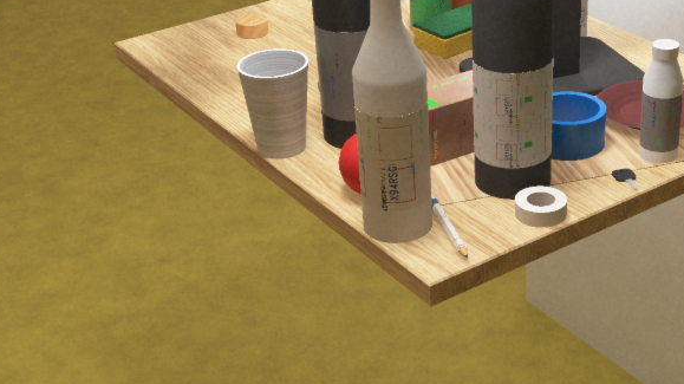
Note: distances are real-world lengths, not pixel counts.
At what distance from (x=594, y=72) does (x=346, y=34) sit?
392 mm

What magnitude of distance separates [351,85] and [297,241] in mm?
1500

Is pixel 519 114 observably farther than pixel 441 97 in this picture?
No

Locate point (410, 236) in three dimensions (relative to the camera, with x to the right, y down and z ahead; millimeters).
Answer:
(73, 48, 1242)

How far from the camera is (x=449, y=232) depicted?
4.061 ft

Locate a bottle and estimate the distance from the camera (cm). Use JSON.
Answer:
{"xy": [340, 8], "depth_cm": 134.2}

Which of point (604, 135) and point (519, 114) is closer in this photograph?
point (519, 114)

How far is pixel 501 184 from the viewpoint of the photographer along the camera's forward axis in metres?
1.298

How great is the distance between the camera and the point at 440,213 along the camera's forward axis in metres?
1.270

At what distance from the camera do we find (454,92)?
1.381 metres

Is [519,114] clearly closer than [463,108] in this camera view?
Yes

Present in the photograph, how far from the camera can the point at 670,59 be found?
4.239 feet

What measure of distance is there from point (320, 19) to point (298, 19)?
47.3 cm

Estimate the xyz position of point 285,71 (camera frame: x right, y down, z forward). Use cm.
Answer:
(-7.0, -14.9, 144.1)

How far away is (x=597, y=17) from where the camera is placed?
207.3 cm

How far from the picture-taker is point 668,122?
4.339 ft

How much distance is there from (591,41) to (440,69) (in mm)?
224

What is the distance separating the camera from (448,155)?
4.553 ft
